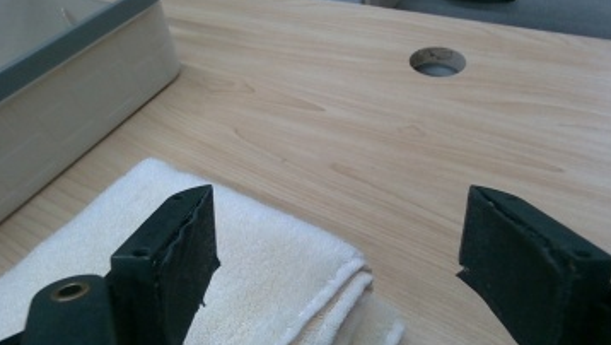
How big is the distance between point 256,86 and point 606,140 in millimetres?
273

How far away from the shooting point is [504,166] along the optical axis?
24.7cm

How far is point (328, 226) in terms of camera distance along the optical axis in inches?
9.07

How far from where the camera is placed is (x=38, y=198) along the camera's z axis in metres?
0.275

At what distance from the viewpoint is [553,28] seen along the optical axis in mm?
1401

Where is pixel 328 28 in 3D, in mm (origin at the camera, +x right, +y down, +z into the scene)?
(25, -155, 403)

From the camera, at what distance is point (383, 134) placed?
281 millimetres

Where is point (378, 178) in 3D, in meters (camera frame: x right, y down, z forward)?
(0.049, 0.004, 0.252)

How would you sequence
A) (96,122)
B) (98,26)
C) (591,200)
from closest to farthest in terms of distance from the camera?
(591,200)
(98,26)
(96,122)

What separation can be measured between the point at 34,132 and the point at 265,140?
6.32 inches

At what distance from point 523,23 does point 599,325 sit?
1702 mm

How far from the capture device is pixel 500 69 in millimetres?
320

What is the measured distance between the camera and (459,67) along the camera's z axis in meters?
0.329

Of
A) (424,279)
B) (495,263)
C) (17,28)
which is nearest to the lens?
(495,263)

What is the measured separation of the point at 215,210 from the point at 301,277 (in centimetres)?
5.6

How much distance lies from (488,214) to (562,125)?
0.238m

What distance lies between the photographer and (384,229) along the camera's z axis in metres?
0.224

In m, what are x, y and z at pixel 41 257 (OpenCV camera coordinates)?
(-0.122, 0.039, 0.170)

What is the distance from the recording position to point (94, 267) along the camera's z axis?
162 mm

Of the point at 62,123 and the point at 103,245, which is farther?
the point at 62,123

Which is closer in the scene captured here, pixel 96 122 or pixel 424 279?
pixel 424 279

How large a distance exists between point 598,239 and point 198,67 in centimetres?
35.1

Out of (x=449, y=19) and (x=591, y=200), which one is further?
(x=449, y=19)
